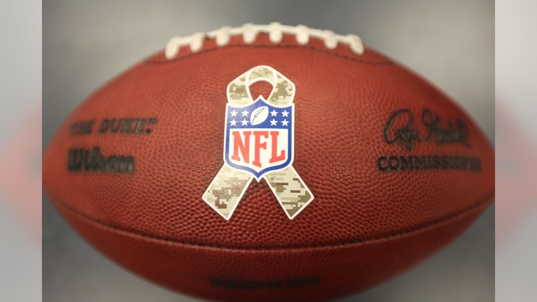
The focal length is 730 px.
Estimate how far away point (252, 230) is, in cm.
38.5
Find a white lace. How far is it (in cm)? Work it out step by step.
Position in the image: (272, 32)
Endpoints: (168, 41), (358, 36)
Apparent size = √((358 - 168)² + (41 - 36)²) = 190 px
Physical size ≈ 11.4 cm
Distance from the camera = focal length × physical size / apparent size = 730 × 11.4 / 190 = 43.8 cm
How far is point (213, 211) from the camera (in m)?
0.385
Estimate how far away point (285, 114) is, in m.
0.389
